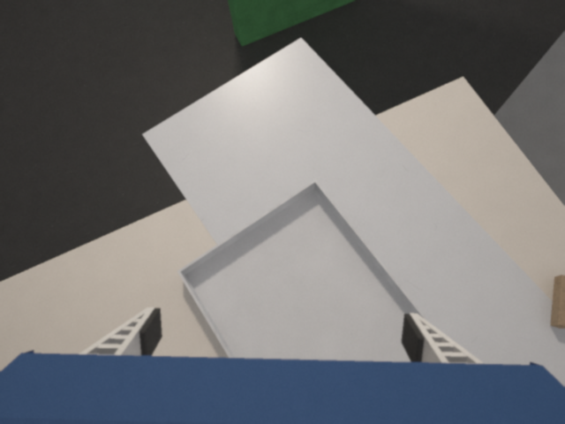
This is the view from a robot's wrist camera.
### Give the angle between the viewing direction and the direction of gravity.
around 20 deg

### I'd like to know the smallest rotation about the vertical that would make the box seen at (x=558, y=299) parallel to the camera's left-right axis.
around 73 deg

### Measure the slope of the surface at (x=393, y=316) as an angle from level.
around 0 deg

